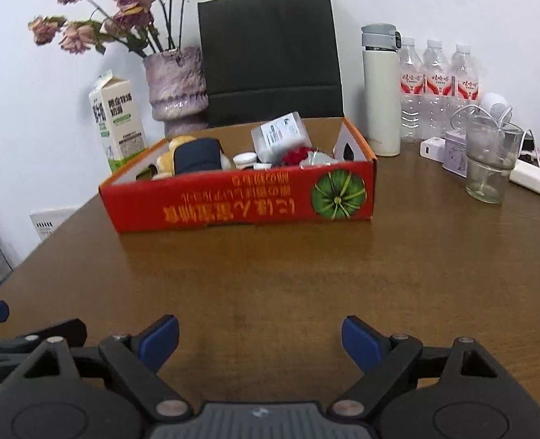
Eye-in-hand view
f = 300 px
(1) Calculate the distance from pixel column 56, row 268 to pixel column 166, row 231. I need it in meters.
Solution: 0.162 m
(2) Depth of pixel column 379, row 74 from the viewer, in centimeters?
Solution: 42.6 cm
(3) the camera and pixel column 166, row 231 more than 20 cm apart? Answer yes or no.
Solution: yes
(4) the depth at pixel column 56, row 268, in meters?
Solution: 0.316 m
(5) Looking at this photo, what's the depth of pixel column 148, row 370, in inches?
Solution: 2.6 in
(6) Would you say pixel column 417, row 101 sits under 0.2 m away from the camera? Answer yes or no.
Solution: no
